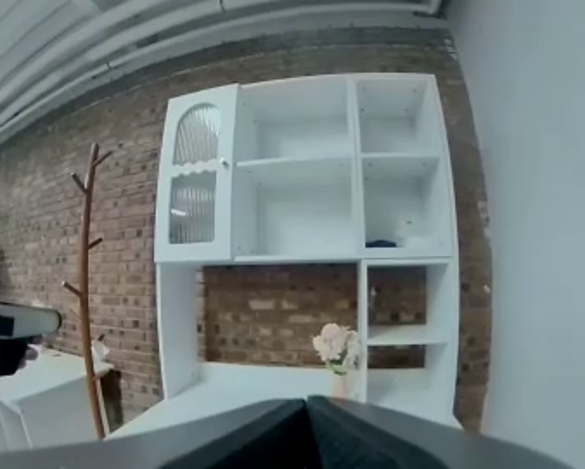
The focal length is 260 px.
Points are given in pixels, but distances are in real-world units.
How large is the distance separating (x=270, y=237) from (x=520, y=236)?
94.9 centimetres

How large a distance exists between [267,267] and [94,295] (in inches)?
41.03

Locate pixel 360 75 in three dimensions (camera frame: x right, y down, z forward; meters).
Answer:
(0.234, -0.569, 0.854)

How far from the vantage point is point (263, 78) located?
4.195 feet

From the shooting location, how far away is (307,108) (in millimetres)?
1030

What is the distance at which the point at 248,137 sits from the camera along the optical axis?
0.997 metres

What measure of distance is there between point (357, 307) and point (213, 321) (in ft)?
2.075

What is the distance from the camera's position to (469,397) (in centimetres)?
87.6

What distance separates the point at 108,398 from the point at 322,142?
1.753 metres

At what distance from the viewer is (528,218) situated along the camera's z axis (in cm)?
71.9

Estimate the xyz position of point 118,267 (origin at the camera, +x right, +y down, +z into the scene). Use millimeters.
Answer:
(-928, 155, 1252)

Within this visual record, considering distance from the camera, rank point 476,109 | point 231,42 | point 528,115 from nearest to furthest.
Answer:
point 528,115
point 476,109
point 231,42

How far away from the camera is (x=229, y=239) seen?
80.3 cm

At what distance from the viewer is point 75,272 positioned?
1.318 metres

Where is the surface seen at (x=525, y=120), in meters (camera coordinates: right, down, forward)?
(0.798, -0.426, 0.699)

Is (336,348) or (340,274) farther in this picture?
(340,274)

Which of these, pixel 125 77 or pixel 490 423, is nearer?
pixel 490 423

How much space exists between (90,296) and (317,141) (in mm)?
1458

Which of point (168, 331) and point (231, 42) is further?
point (231, 42)

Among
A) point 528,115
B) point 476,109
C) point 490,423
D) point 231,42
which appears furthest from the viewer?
point 231,42

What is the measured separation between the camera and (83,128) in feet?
4.929

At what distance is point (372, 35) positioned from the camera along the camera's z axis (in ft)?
4.050

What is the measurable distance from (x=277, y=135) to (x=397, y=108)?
1.657 feet
